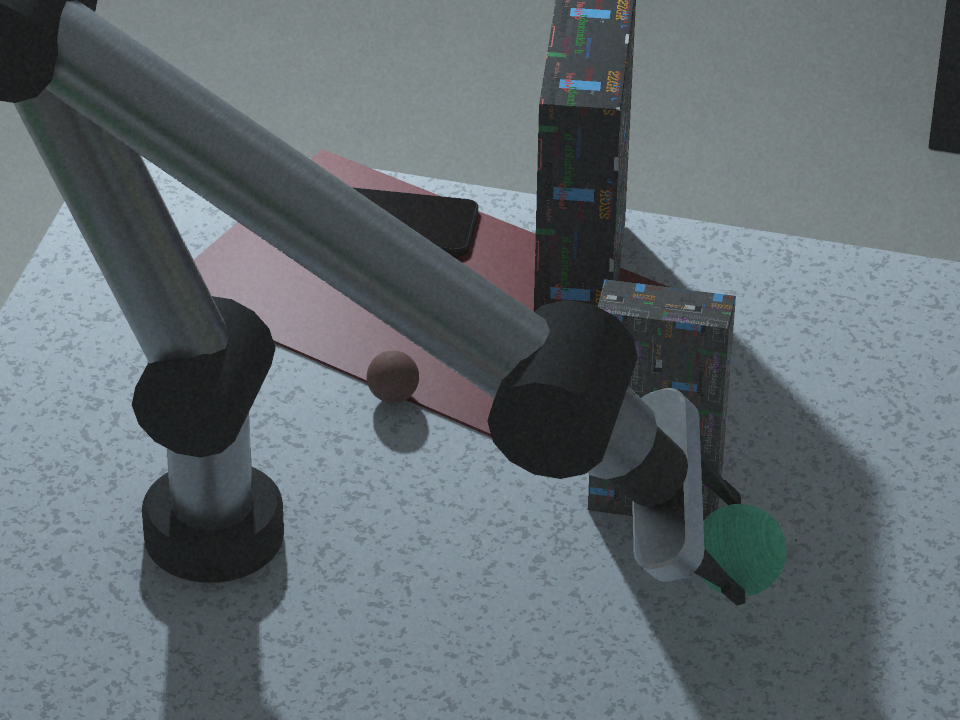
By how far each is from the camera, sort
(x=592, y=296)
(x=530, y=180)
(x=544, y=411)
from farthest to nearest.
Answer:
(x=530, y=180) > (x=592, y=296) > (x=544, y=411)

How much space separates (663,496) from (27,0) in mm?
515

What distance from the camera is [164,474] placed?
90.01 inches

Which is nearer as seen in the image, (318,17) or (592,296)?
(592,296)

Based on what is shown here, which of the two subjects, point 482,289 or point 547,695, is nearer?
point 482,289

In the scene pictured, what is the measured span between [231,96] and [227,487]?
1791mm

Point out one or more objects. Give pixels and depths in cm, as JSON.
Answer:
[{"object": "box", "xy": [583, 149], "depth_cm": 231.8}]

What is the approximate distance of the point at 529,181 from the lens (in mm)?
3823

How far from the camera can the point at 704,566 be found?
2090 millimetres

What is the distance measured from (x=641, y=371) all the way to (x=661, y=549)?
0.676 ft

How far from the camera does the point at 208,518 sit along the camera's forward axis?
2230 mm

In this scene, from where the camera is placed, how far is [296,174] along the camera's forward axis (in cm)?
197.8

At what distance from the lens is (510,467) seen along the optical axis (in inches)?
92.30

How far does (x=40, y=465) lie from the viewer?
7.681 ft

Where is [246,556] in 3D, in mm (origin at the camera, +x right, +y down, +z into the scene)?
(-165, 139, 2236)

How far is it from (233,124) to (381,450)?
43.6cm

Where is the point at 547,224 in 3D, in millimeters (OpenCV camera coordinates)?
(51, -101, 2366)

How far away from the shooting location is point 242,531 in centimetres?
223.7
